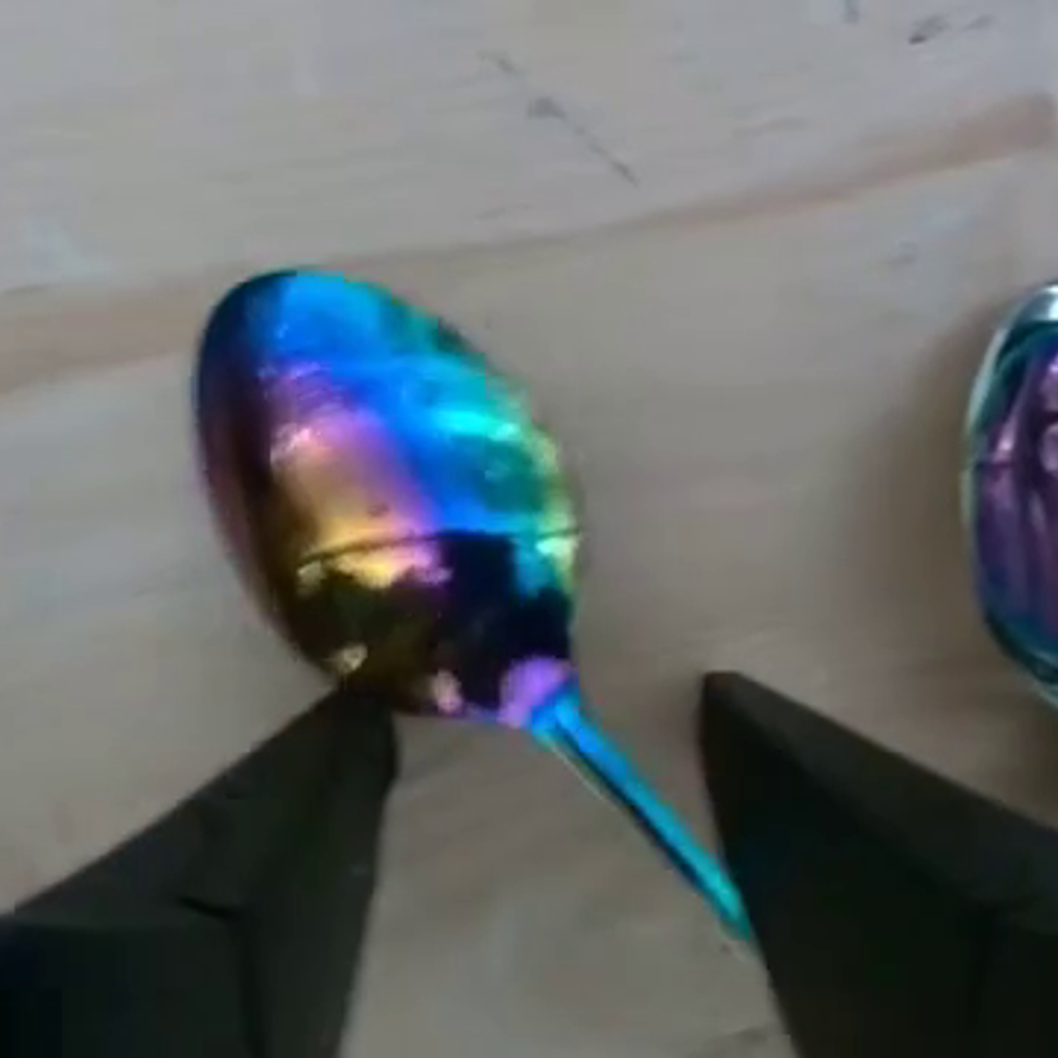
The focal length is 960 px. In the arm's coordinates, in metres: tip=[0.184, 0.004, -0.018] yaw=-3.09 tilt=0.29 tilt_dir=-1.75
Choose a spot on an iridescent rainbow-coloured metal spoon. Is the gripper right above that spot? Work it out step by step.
Iridescent rainbow-coloured metal spoon: pixel (389, 530)
Spot straight below the gripper: (533, 704)
Error right in the image ≈ -0.016 m
Error up in the image ≈ 0.021 m
Image right, in the arm's axes = (cos(yaw), sin(yaw)) = (cos(-3.09), sin(-3.09)) = (-0.999, -0.052)
Image up, in the arm's axes = (-sin(yaw), cos(yaw)) = (0.052, -0.999)
Move = error right × image right + error up × image up = -0.016 × (-0.999, -0.052) + 0.021 × (0.052, -0.999) = (0.017, -0.020) m
Target = tip + move = (0.184, 0.004) + (0.017, -0.020) = (0.201, -0.016) m
Length of the move = √(0.017² + (-0.020)²) = 0.026 m
Lined up (within 0.02 m)? 0.026 ≥ 0.02, so no
